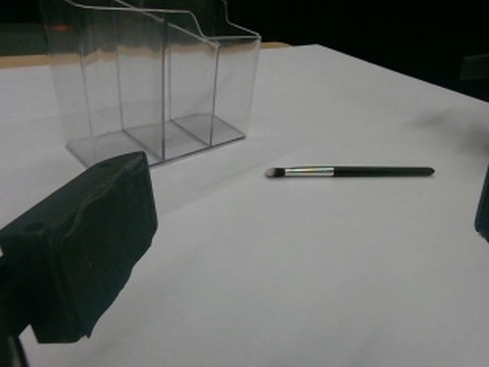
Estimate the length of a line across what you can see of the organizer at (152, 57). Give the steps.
Physical size: about 13.1 cm
Edges: (54, 78), (254, 78)
Apparent size = 254 - 54 = 200 px
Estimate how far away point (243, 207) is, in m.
0.22
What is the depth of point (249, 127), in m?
0.32
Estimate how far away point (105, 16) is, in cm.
16.8
